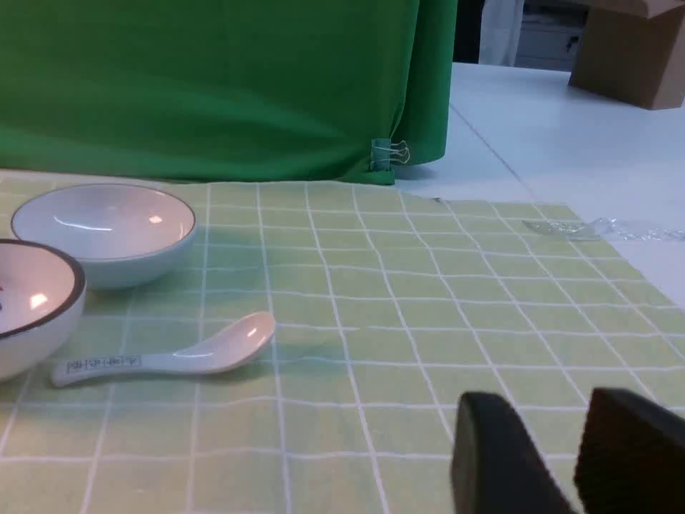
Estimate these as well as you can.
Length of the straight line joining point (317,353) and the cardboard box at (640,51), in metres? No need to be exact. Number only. 0.87
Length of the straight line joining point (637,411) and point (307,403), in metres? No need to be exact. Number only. 0.27
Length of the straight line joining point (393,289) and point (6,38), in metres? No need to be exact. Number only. 0.43
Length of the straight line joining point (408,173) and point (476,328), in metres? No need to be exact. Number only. 0.29
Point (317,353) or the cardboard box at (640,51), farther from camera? cardboard box at (640,51)
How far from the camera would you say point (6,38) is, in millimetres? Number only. 586
